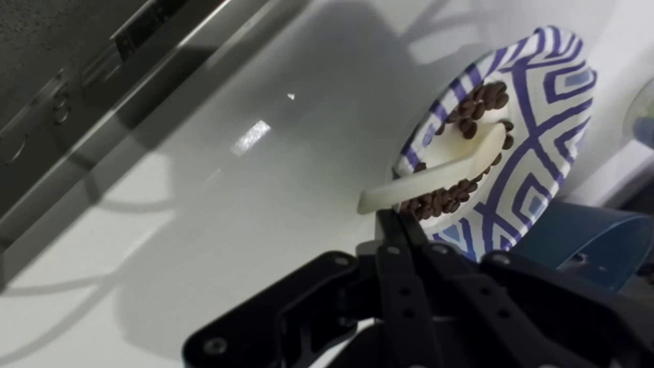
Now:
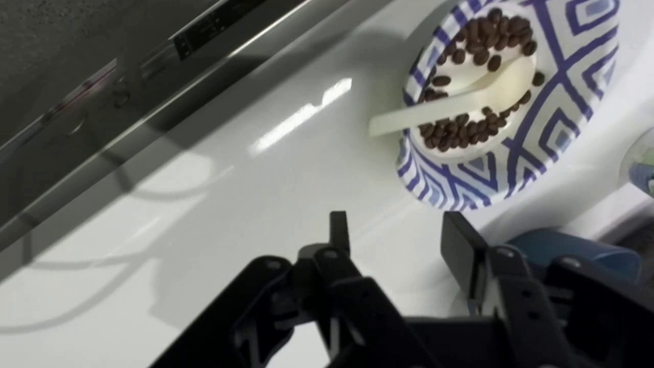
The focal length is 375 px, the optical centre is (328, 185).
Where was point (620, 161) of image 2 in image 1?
[622, 120]
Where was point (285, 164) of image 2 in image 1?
[254, 169]
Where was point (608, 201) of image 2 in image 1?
[612, 163]
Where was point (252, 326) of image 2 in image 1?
on the gripper
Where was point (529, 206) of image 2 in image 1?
hidden
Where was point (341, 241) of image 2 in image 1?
on the gripper
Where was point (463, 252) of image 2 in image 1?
on the gripper
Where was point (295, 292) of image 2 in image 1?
on the gripper
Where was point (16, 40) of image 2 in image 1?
out of view
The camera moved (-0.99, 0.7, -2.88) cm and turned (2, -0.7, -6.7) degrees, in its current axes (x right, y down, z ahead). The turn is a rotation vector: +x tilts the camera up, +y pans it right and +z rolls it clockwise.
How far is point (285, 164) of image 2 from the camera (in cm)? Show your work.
Same point in image 1: (254, 169)
Lens distortion: small
With the camera's turn undone = (254, 169) rotated by (-2, 0.7, 6.7) degrees = (260, 174)
Parallax in x = 260 - 285 = -25 px
Pixels from centre = 260 - 328 = -68 px
Depth = (focal length * move right - pixels from centre * move ahead) / parallax = (375 * (-0.99) - (-68) * (-2.88)) / (-25) = (-371.25 - 195.84) / (-25) = -567.09 / (-25) = 22.7 cm
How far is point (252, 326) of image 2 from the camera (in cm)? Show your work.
Same point in image 1: it moves with the camera, so can't triangulate
Depth by eye: about 9.6 cm
